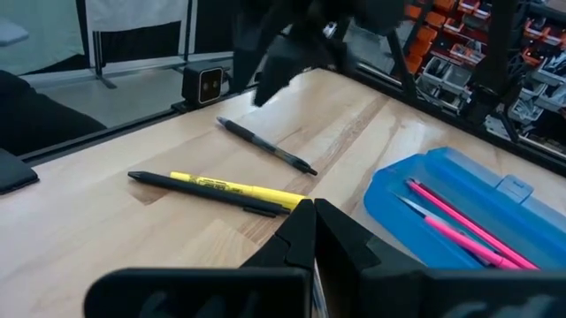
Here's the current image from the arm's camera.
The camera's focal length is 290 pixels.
How long would a straight line from the black pen near (199, 187) to the point at (60, 79) be?
A: 2.86 m
B: 1.95 m
-> B: 1.95 m
Compare the black pen near (199, 187) with the point at (148, 89): which one is closer to the camera?
A: the black pen near (199, 187)
B: the point at (148, 89)
-> A: the black pen near (199, 187)
Estimate the distance between the camera and the point at (135, 59).
A: 18.99 m
B: 2.00 m
C: 4.24 m
D: 8.97 m
-> B: 2.00 m
Please verify whether the lens is less than 0.2 m from the yellow pen near (234, 189).
A: No
B: Yes
-> A: No
Taking depth into account, what's the distance between the point at (34, 79) and the point at (348, 142)?
A: 0.89 m
B: 1.95 m
-> B: 1.95 m
What distance separates the point at (348, 142) from the camera?
A: 0.41 m
B: 0.23 m
C: 1.34 m
D: 0.74 m
-> A: 0.41 m
Of the two, the point at (510, 20) and the point at (425, 14), which one is farther back?
A: the point at (510, 20)
B: the point at (425, 14)
-> B: the point at (425, 14)
